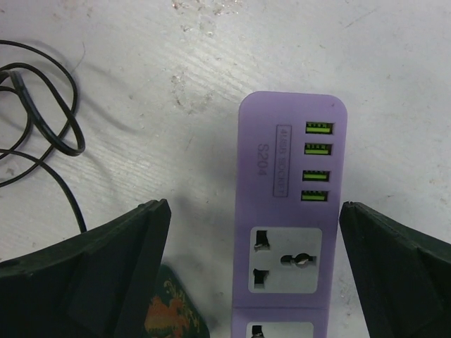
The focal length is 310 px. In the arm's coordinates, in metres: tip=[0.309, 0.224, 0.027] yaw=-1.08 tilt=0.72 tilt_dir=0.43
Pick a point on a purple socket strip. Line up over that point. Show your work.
Purple socket strip: at (284, 211)
Going straight down, the gripper lands at: (253, 206)
Gap right in the picture ≈ 0.013 m
Gap up in the picture ≈ 0.000 m
Picture right, in the arm's axes = (cos(yaw), sin(yaw)) = (cos(-1.08), sin(-1.08)) = (0.471, -0.882)
Picture up, in the arm's axes = (-sin(yaw), cos(yaw)) = (0.882, 0.471)
Move = gap right · picture right + gap up · picture up = 0.013 · (0.471, -0.882) + 0.000 · (0.882, 0.471) = (0.006, -0.011) m
Target = tip + move = (0.309, 0.224) + (0.006, -0.011) = (0.315, 0.213) m
Length of the move = √(0.006² + (-0.011)²) = 0.013 m
Lined up before the move (within 0.02 m)? 0.013 < 0.02, so yes
